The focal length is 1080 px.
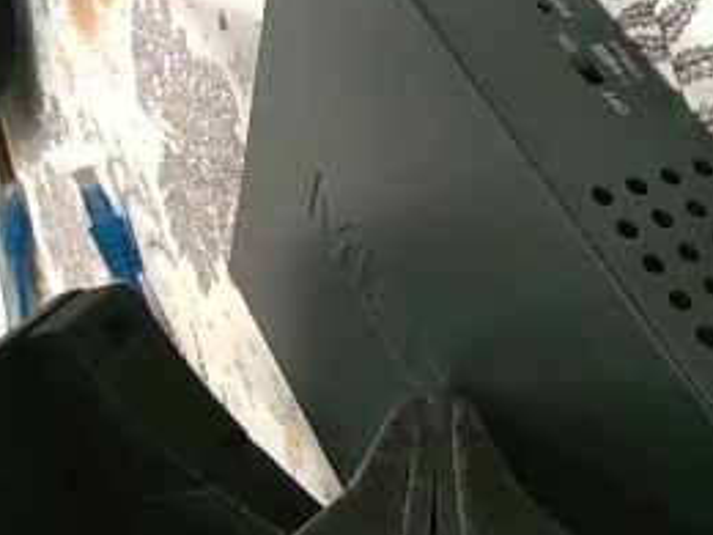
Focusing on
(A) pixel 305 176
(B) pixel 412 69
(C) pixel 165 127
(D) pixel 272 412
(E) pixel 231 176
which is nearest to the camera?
(B) pixel 412 69

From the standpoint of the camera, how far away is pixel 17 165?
616 millimetres

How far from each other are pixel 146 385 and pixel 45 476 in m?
0.025

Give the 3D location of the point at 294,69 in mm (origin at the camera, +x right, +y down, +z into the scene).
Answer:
(-9, -31, 170)

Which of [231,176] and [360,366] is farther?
[231,176]

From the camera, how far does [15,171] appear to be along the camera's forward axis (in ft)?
2.043

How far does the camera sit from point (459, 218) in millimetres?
136

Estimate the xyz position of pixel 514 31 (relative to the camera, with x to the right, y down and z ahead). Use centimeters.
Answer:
(1.9, -2.9, 13.0)

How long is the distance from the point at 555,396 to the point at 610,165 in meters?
0.028

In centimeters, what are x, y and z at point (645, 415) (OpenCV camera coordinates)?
(3.1, 1.6, 11.1)

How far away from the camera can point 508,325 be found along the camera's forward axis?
0.432ft

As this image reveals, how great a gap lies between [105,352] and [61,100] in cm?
27.8

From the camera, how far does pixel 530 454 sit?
135mm

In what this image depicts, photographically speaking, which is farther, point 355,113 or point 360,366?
point 360,366

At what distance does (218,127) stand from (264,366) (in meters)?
0.067

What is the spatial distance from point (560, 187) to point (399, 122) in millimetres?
34

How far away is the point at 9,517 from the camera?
0.199m

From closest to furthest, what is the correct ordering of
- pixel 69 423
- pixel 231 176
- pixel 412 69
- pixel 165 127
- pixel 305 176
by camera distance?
pixel 412 69, pixel 305 176, pixel 69 423, pixel 231 176, pixel 165 127

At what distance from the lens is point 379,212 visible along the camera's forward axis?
157mm

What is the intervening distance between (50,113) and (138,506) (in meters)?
0.316

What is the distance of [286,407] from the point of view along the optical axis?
0.297 meters

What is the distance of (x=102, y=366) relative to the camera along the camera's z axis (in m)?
0.208
